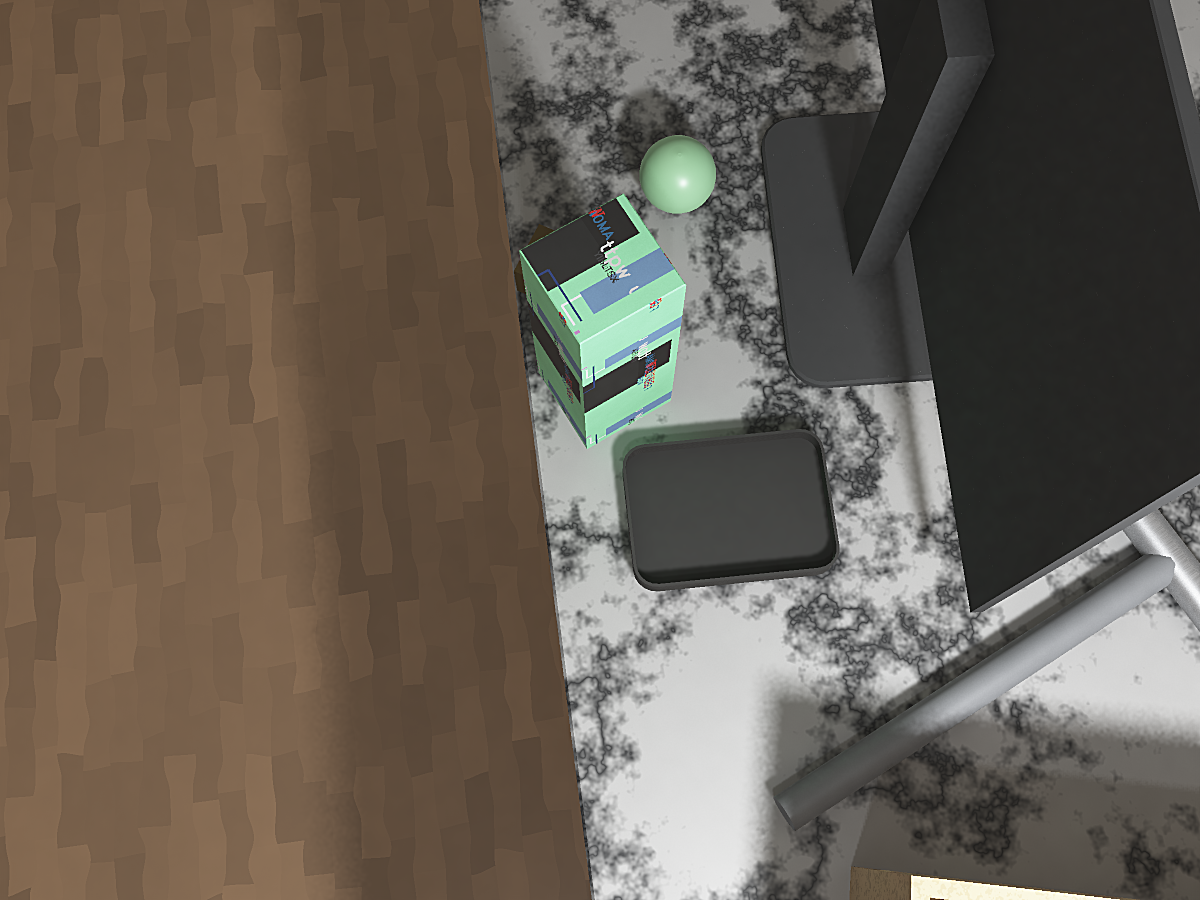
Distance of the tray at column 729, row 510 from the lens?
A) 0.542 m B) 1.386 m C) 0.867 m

C

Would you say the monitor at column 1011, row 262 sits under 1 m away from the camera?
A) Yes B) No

A

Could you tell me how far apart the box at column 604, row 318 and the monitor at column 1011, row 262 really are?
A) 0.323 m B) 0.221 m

B

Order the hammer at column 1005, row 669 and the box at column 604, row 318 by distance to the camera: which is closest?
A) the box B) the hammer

A

